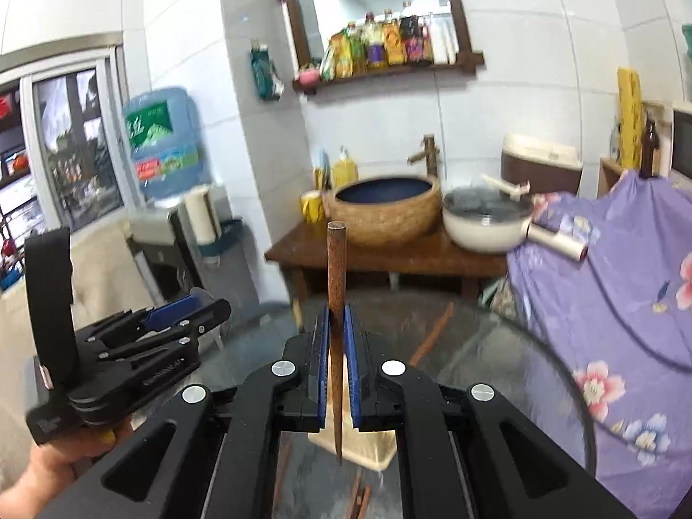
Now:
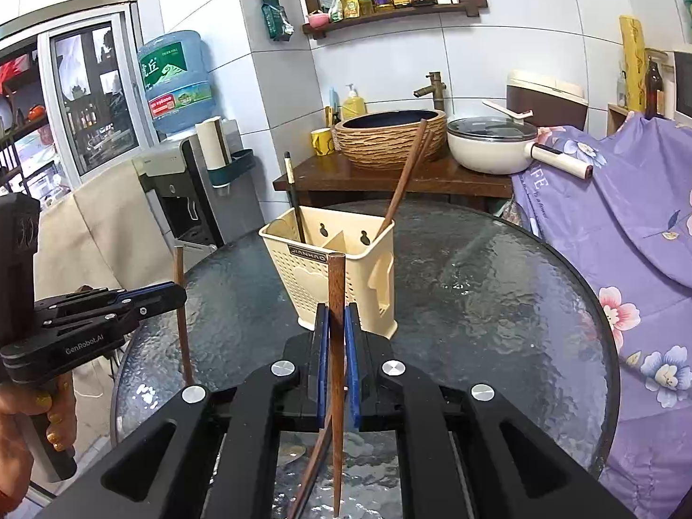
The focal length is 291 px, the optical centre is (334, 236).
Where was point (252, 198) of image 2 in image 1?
[243, 268]
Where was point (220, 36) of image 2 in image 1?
[208, 94]
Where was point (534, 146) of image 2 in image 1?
[530, 224]
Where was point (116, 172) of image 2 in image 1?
[102, 233]
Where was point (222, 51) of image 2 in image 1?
[210, 110]
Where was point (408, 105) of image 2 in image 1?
[401, 171]
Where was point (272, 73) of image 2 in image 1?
[261, 136]
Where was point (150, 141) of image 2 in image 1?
[137, 202]
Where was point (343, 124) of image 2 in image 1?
[335, 194]
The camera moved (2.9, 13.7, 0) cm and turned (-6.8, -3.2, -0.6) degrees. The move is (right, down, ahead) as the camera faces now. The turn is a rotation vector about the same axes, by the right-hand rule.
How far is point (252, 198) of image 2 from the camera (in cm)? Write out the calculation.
Match in image 1: (243, 268)
Lens distortion: small
Corrected for the turn = (243, 268) rotated by (6.8, 3.2, 0.6) degrees = (261, 232)
Disparity in y = 232 − 198 = 34 px
Pixels from centre = 232 − 236 = -4 px
Depth = (focal length × move down − pixels from centre × move ahead) / disparity = (291 × 13.7 − (-4) × 0) / 34 = (3986.7 − 0) / 34 = 3986.7 / 34 = 117.3 cm
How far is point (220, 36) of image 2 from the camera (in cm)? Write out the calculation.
Match in image 1: (208, 94)
Lens distortion: too large to triangulate
Depth by eye ≈ 84.7 cm
